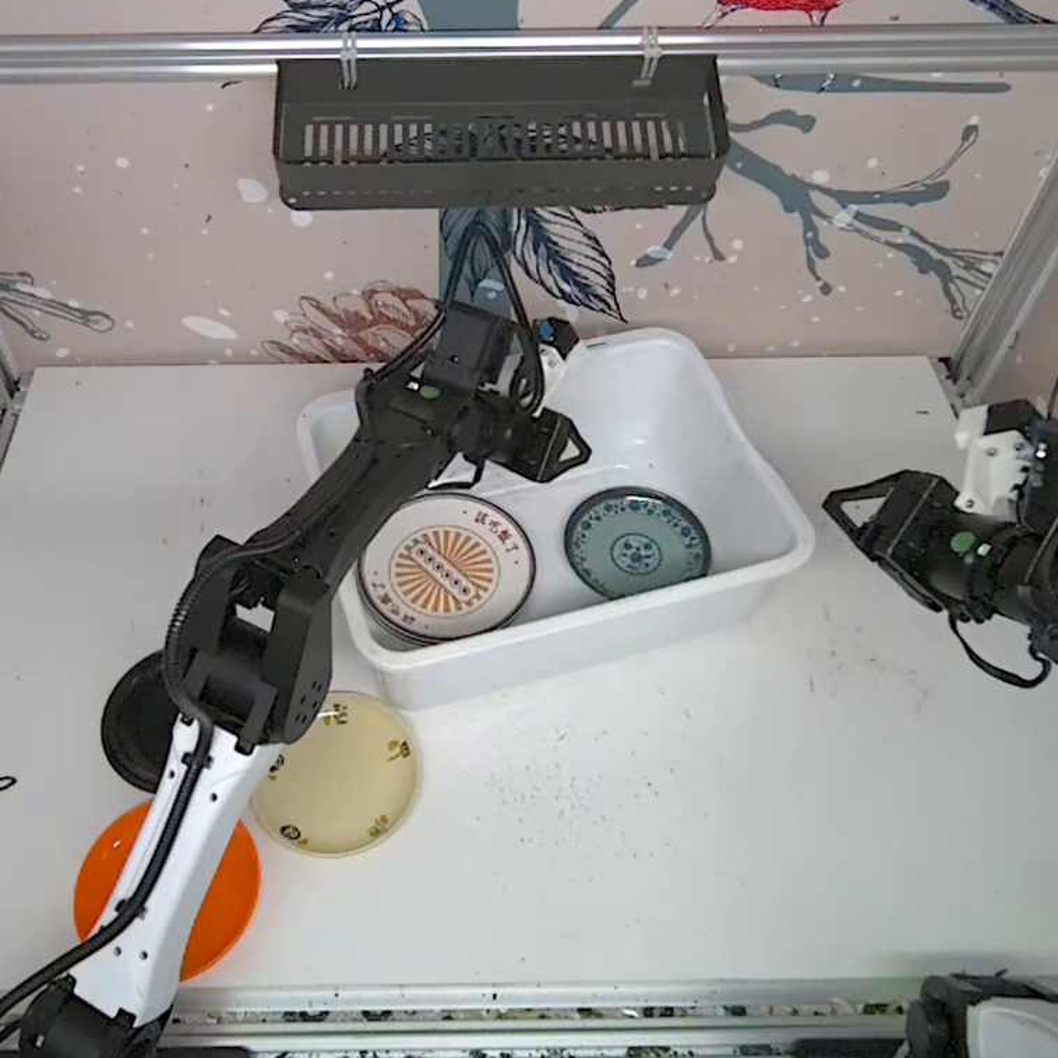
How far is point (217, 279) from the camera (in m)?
1.180
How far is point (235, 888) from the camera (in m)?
0.841
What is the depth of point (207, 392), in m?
1.251
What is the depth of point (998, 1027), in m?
0.621
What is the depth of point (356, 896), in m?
0.850
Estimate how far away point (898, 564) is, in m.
0.670
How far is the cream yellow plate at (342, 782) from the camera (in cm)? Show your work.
True size ≈ 14.7 cm
Opposite edges: (274, 832), (411, 731)
Size in pixels = √((411 − 274)² + (832 − 731)²) = 170 px
Focal length ≈ 1010 px
Distance = focal length × true size / size in pixels = 1010 × 14.7 / 170 = 87.3 cm
